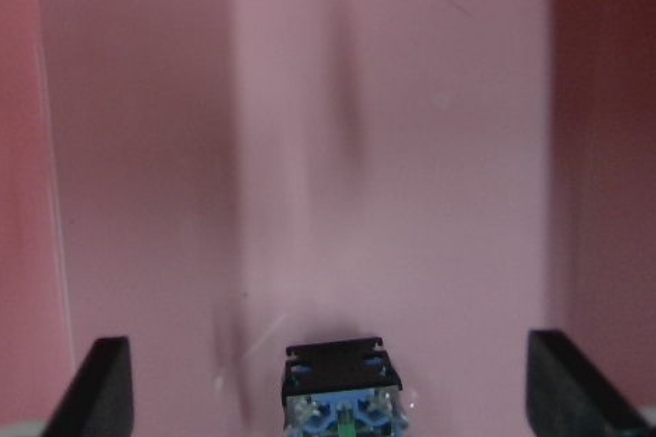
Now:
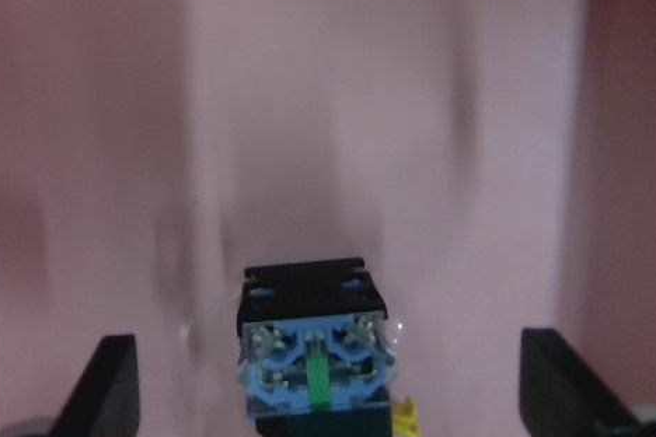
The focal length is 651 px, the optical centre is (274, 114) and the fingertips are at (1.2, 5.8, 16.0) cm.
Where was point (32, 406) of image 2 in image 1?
out of view
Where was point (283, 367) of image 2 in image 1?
[319, 431]
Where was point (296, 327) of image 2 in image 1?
[329, 398]
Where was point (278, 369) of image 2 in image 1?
[315, 433]
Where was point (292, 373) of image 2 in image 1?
[326, 436]
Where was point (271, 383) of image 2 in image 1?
out of view
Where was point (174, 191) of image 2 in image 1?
[228, 283]
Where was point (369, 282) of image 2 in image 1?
[386, 360]
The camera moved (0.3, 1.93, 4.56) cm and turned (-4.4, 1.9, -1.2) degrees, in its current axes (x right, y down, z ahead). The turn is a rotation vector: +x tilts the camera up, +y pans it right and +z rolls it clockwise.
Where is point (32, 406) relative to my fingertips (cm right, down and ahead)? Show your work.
Match in image 1: out of view, so can't triangulate
Depth by eye: about 17.8 cm
Right of the camera = (x - centre x) * depth / focal length = (32 - 274) * 17.8 / 651 = -6.6 cm
Down from the camera = (y - centre y) * depth / focal length = (406 - 114) * 17.8 / 651 = 8.0 cm
From the fingertips = (right, down, depth) - fingertips = (-6.6, 8.0, 17.8) - (1.2, 5.8, 16.0) = (-7.8, 2.2, 1.8) cm
Would the fingertips close on that exact spot? no
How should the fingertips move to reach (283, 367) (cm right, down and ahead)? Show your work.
Match in image 1: (319, 431)
Lens distortion: small
Without the rotation = (319, 431) rotated by (4.4, -1.9, 1.2) degrees = (290, 371)
Disparity in x = 290 - 283 = 7 px, too small to triangulate
Depth by eye: about 14.9 cm
Right of the camera = (x - centre x) * depth / focal length = (283 - 274) * 14.9 / 651 = 0.2 cm
Down from the camera = (y - centre y) * depth / focal length = (367 - 114) * 14.9 / 651 = 5.8 cm
From the fingertips = (right, down, depth) - fingertips = (0.2, 5.8, 14.9) - (1.2, 5.8, 16.0) = (-1.0, 0.0, -1.1) cm
Would the fingertips close on that exact spot? yes
